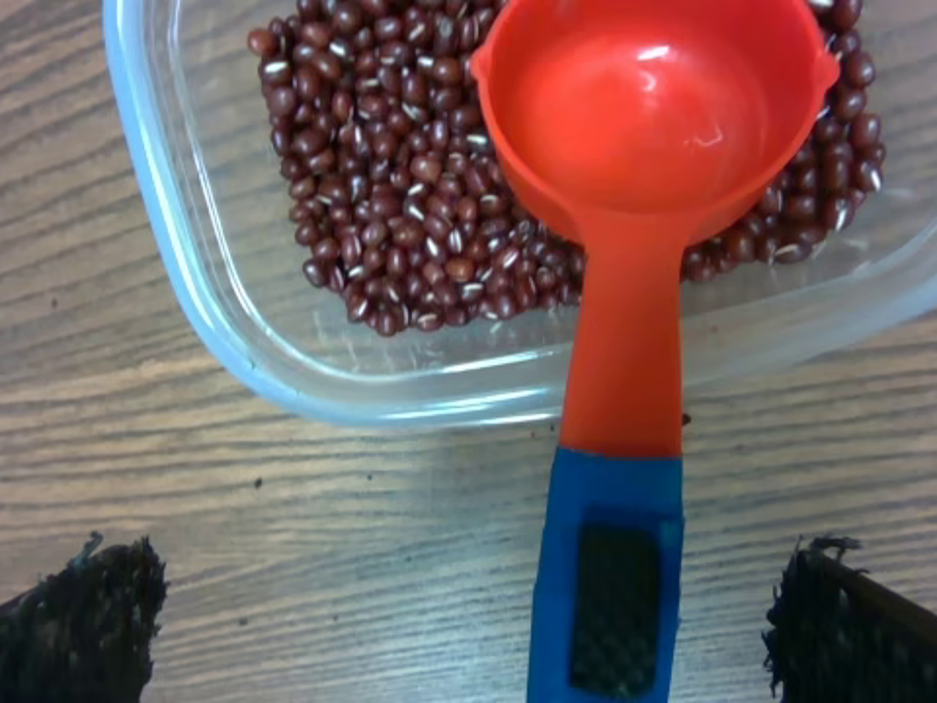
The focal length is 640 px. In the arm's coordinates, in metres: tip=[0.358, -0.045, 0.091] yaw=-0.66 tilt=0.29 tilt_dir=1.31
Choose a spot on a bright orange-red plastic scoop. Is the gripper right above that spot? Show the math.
Bright orange-red plastic scoop: pixel (651, 96)
Spot straight below the gripper: (514, 415)
Error right in the picture ≈ 0.031 m
Error up in the picture ≈ 0.082 m
Picture right, in the arm's axes = (cos(yaw), sin(yaw)) = (cos(-0.66), sin(-0.66)) = (0.790, -0.613)
Picture up, in the arm's axes = (-sin(yaw), cos(yaw)) = (0.613, 0.790)
Move = error right × picture right + error up × picture up = 0.031 × (0.790, -0.613) + 0.082 × (0.613, 0.790) = (0.075, 0.046) m
Target = tip + move = (0.358, -0.045) + (0.075, 0.046) = (0.433, 0.001) m
Length of the move = √(0.075² + 0.046²) = 0.088 m
Lined up (within 0.02 m)? 0.088 ≥ 0.02, so no
